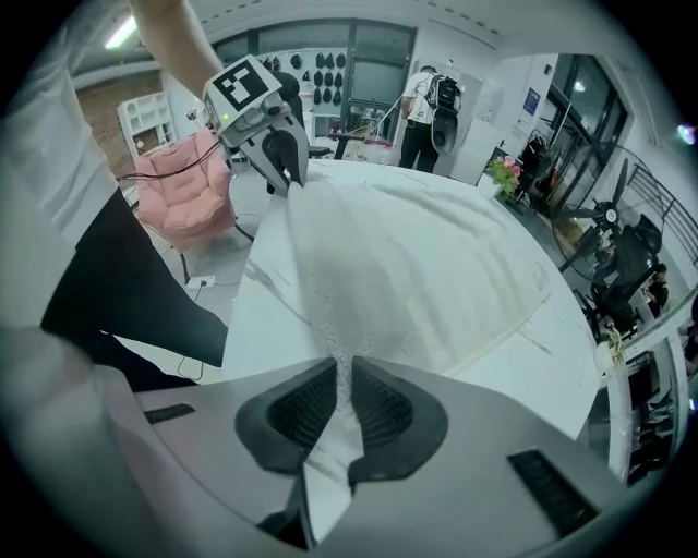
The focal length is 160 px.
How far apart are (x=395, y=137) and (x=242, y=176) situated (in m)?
2.450

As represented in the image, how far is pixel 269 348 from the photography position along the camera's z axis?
0.116 m

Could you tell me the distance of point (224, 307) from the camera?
85.8cm

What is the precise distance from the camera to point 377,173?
368 mm

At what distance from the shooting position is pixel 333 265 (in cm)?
15.9

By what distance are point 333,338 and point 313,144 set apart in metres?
3.173

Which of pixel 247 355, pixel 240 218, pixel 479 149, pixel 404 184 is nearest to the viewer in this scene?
pixel 247 355

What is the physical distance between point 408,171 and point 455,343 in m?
0.479

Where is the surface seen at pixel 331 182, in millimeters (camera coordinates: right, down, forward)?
(-31, -187, 301)

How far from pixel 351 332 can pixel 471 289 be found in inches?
6.31

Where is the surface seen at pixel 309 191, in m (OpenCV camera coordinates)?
(-0.057, -0.132, 0.235)

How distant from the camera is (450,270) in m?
0.190

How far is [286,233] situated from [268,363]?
0.147m

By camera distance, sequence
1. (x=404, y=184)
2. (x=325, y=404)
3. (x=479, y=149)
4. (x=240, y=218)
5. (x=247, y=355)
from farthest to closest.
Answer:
1. (x=479, y=149)
2. (x=240, y=218)
3. (x=404, y=184)
4. (x=247, y=355)
5. (x=325, y=404)

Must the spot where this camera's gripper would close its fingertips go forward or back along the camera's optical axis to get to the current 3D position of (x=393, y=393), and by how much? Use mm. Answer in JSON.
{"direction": "back", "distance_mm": 41}

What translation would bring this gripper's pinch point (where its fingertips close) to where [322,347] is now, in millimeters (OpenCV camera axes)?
(-12, 3, 18)

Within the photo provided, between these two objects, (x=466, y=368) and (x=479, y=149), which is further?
(x=479, y=149)

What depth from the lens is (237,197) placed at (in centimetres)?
163.9

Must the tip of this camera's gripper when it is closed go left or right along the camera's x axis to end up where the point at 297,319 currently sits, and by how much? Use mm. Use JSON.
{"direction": "left", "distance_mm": 34}

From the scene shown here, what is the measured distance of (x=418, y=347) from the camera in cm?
12.7

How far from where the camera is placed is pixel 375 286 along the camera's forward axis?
0.510 ft

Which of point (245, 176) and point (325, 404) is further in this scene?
point (245, 176)

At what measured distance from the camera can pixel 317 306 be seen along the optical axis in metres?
0.143

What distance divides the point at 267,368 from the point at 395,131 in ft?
10.607

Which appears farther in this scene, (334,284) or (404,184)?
(404,184)

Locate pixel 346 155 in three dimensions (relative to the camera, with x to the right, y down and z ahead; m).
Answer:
(-0.003, -1.859, 2.193)

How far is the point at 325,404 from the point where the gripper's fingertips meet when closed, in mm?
34
